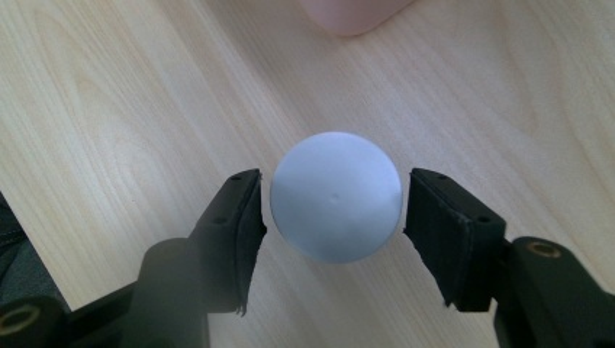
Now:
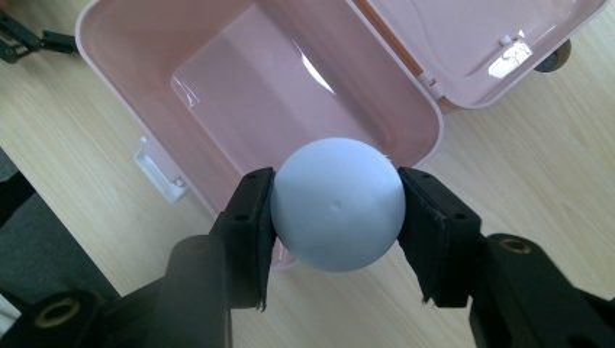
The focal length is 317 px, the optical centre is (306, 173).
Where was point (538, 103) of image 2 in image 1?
out of view
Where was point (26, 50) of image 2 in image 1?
moved
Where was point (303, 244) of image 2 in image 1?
moved
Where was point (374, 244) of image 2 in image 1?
moved
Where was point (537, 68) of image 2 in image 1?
out of view
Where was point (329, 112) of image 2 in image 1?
out of view
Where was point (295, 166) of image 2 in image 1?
moved
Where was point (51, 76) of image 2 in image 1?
out of view
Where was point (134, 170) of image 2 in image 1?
out of view
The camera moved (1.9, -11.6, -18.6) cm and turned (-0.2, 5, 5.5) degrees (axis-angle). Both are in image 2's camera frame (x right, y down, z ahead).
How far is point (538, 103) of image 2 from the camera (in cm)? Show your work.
In image 1: out of view, so can't triangulate
Estimated depth ≈ 32.7 cm
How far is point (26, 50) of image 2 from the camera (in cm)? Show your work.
In image 1: it moved, so can't triangulate
Estimated depth ≈ 30.2 cm
